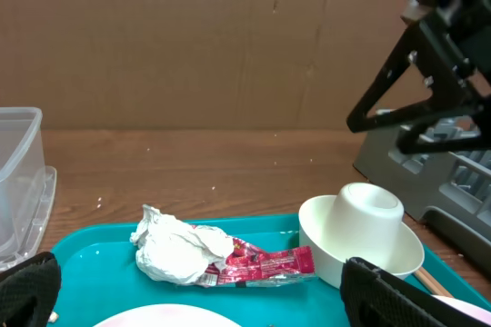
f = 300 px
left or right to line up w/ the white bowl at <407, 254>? Right
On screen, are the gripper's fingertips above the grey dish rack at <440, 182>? No
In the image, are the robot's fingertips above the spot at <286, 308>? Yes
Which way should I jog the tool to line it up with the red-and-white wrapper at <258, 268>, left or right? Right
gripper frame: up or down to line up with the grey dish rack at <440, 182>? Down
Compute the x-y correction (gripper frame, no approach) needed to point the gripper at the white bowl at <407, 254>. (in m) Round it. Right: 0.20 m and down: 0.13 m
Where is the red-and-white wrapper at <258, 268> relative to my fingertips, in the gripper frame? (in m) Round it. Right: 0.05 m, down: 0.14 m and forward: 0.14 m
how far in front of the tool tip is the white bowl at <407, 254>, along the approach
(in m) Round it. 0.15 m
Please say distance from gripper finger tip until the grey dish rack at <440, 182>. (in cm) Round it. 41 cm
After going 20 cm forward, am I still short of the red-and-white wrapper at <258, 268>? No
